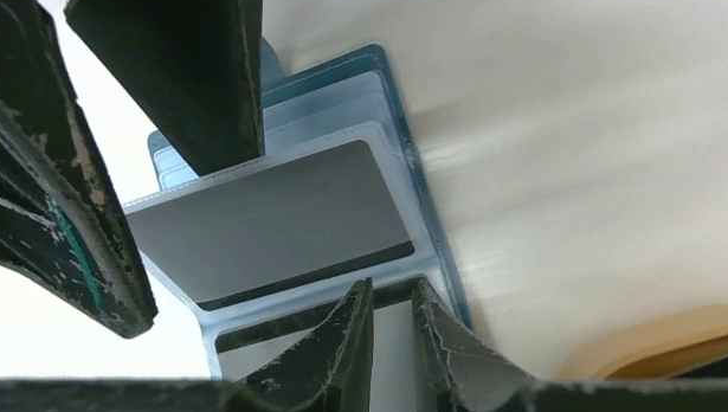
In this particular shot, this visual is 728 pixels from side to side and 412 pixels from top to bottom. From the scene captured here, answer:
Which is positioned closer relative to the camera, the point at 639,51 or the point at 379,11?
the point at 639,51

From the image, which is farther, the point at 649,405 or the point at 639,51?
the point at 639,51

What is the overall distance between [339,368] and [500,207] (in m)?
0.118

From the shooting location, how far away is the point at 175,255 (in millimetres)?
188

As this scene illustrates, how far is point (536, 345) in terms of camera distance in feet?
0.585

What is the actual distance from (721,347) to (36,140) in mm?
187

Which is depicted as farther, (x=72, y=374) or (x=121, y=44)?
(x=72, y=374)

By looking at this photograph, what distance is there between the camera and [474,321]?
0.184m

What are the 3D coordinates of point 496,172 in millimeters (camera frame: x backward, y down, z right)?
(-186, -12, 49)

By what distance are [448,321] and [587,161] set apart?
104mm

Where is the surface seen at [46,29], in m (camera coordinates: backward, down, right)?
(-0.085, -0.028, -0.050)

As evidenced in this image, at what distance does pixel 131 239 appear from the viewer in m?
0.114

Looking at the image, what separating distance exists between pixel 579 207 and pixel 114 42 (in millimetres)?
156

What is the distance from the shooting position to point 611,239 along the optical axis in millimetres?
175

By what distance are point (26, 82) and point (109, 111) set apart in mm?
150

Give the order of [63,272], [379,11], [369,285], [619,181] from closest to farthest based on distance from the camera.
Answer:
[63,272] < [369,285] < [619,181] < [379,11]

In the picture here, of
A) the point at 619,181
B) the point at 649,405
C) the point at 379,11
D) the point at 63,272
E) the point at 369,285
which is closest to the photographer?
the point at 649,405

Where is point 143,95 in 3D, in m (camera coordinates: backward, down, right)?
(-0.157, -0.032, -0.065)

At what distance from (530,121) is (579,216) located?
0.126 ft

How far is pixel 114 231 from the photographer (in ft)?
0.352

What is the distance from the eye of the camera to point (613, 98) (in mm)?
178

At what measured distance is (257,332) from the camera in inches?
7.63

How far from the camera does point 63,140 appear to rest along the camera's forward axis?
9.2 centimetres
